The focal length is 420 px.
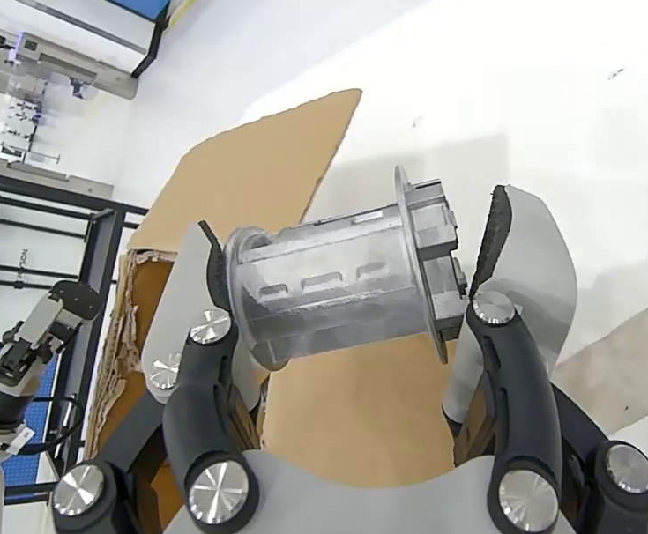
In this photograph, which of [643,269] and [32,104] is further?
[32,104]

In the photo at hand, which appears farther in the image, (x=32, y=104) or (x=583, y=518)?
(x=32, y=104)

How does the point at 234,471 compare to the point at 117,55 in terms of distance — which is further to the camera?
the point at 117,55

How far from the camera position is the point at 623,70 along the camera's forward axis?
0.241m

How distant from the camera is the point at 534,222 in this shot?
0.334ft

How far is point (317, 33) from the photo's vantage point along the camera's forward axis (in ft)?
6.410

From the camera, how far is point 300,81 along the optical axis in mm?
578

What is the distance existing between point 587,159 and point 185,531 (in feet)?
0.963

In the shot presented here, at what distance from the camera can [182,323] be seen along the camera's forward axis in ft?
0.351

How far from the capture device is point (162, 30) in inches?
168.72

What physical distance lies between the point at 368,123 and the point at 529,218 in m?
0.375

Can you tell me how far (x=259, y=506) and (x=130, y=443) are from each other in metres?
0.035

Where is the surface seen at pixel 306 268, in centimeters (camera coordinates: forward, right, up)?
(11.5, -0.6, -0.1)

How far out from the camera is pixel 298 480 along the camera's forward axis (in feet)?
0.223

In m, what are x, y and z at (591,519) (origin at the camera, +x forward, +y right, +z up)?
(0.068, 0.043, -0.043)

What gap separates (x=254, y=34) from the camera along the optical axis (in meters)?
2.535

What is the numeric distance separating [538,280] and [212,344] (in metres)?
0.073
